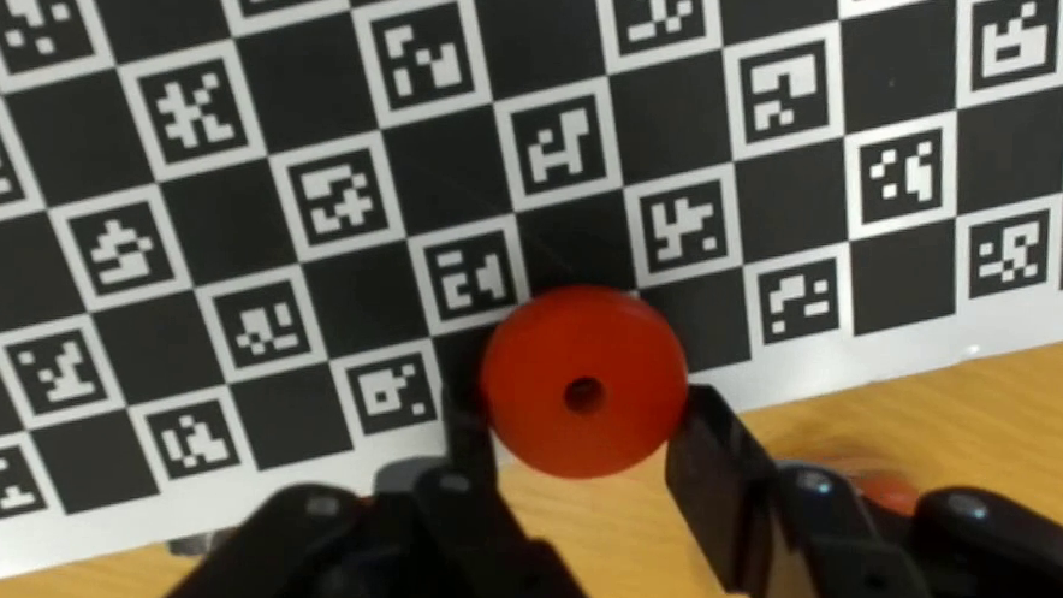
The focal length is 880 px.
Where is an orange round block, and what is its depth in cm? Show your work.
Pixel: (581, 359)
Opposite edges: (556, 290), (613, 473)
Apparent size = √((613 - 556)² + (473 - 290)²) = 192 px
Actual size ≈ 3.6 cm
Depth = focal length · actual size / apparent size = 880 · 3.6 / 192 = 16.5 cm
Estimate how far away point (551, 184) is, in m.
0.157
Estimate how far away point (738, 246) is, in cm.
16.3
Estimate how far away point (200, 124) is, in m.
0.150
